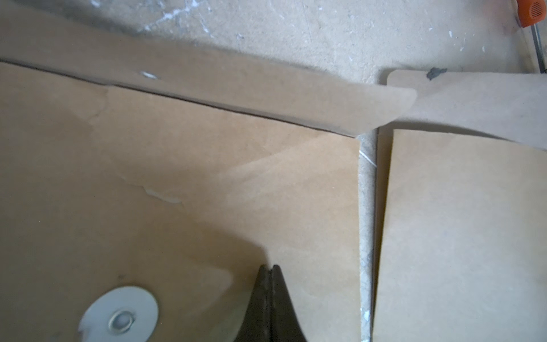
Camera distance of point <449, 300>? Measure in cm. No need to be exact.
Seen from the camera, point <449, 300> lies at a depth of 13 cm.
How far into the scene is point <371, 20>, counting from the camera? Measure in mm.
Seen from the camera, point <371, 20> lies at a depth of 155 mm.
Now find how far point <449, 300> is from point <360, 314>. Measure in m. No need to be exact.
Straight-line distance, point <360, 314> to point <449, 300>: 0.07 m.
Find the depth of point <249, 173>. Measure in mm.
Point <249, 173> sits 99 mm from the camera.
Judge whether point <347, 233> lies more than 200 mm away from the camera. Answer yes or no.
No.
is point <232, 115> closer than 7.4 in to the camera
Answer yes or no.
Yes.
